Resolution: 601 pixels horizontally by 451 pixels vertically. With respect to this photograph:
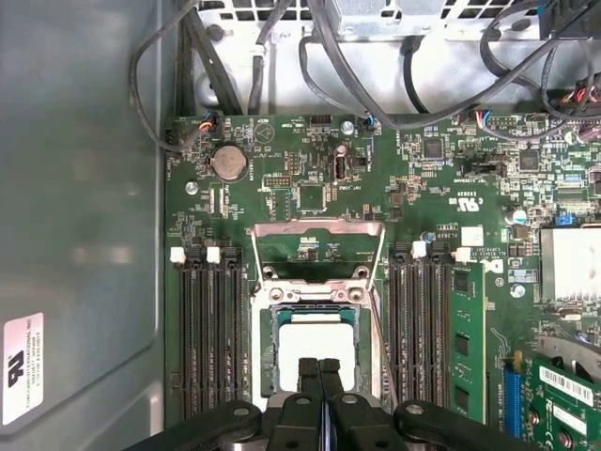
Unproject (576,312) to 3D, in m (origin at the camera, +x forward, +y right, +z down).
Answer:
(0.219, 0.165, 0.049)

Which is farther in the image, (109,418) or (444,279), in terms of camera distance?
(444,279)

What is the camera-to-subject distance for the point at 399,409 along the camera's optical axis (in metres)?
0.106

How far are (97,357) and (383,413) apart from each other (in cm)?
12.0

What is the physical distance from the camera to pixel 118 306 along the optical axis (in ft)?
0.570

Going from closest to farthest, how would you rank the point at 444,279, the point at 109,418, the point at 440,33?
the point at 109,418
the point at 444,279
the point at 440,33

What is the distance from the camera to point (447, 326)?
0.706ft

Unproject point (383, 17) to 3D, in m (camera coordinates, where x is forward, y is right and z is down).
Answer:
(0.148, 0.034, -0.085)

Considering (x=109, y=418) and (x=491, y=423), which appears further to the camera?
(x=491, y=423)

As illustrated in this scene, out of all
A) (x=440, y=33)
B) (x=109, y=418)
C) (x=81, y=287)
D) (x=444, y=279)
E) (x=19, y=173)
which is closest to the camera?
(x=19, y=173)

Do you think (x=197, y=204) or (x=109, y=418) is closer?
(x=109, y=418)

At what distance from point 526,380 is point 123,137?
246 mm

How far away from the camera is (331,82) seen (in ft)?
0.786

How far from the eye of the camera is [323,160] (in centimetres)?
22.5

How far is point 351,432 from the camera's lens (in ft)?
0.307

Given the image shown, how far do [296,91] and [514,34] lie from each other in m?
0.149

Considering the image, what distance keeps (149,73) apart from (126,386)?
0.167 meters

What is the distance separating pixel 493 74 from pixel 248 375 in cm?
23.0

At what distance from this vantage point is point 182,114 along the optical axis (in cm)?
23.8

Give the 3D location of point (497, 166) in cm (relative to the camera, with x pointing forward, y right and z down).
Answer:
(21.3, 11.4, -3.6)

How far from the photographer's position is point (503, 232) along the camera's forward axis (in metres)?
0.222

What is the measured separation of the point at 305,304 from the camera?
0.218 metres

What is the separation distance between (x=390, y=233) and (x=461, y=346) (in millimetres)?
73
